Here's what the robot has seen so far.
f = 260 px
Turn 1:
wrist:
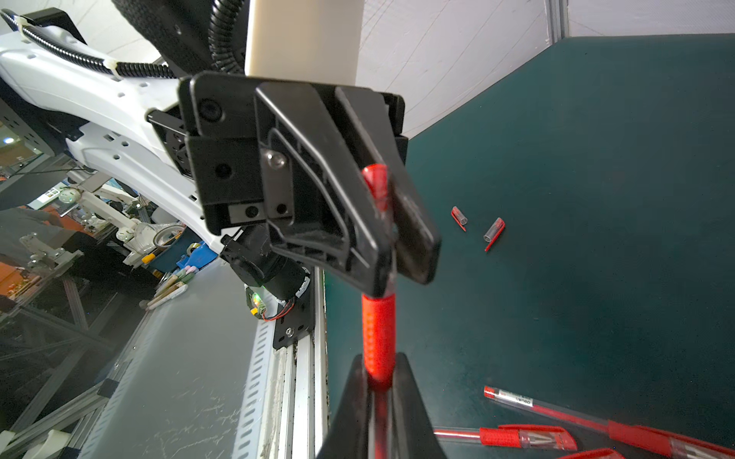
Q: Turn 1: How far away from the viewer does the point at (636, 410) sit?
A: It's 183 millimetres away.
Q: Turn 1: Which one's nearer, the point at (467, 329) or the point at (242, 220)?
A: The point at (242, 220), by the look of it.
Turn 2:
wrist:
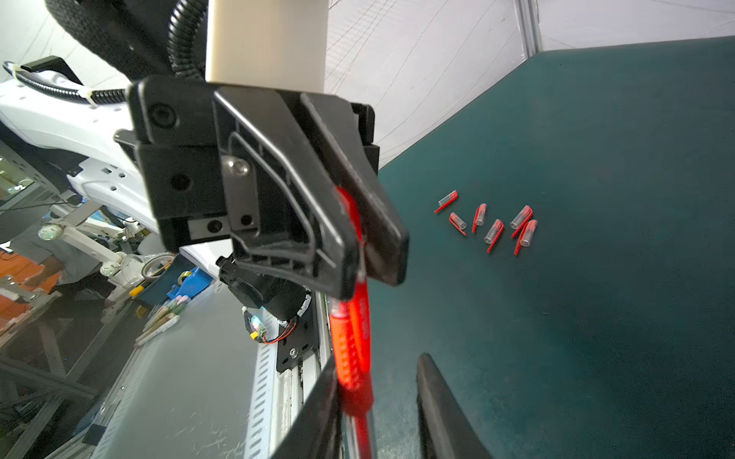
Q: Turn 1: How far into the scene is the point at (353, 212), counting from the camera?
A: Estimated at 80 millimetres.
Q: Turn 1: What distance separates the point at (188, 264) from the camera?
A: Its depth is about 730 millimetres.
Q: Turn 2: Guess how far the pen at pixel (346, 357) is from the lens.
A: Close to 77 millimetres.
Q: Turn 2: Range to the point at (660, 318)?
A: The depth is 212 millimetres.
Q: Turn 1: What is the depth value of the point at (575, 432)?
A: Roughly 189 millimetres.
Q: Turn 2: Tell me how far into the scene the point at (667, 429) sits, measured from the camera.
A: Estimated at 173 millimetres.
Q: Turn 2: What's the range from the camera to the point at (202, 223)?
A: The point at (202, 223) sits about 126 millimetres away.
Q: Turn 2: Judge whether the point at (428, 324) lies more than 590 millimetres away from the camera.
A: no
